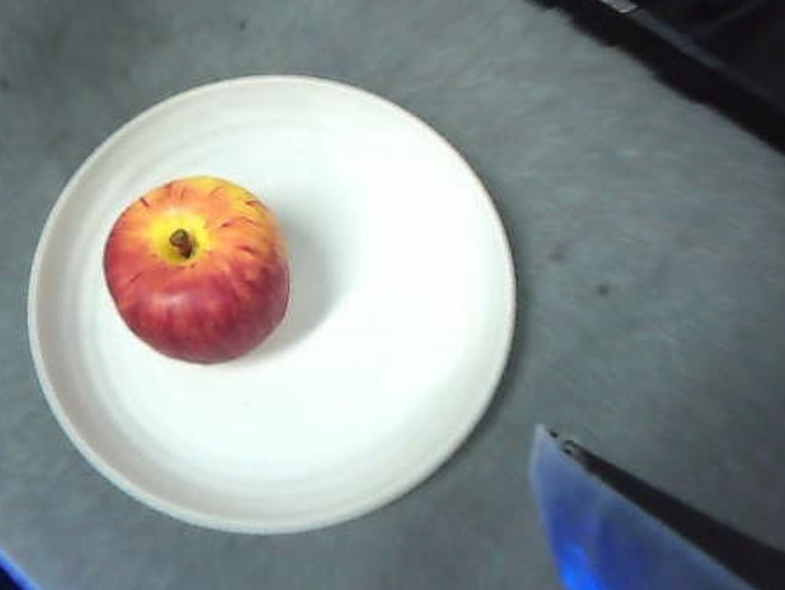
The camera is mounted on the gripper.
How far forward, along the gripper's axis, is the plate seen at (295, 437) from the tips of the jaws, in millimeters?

181 millimeters

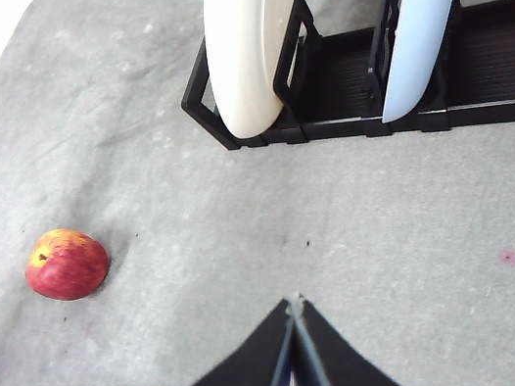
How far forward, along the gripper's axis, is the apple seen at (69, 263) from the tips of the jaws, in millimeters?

293 millimeters

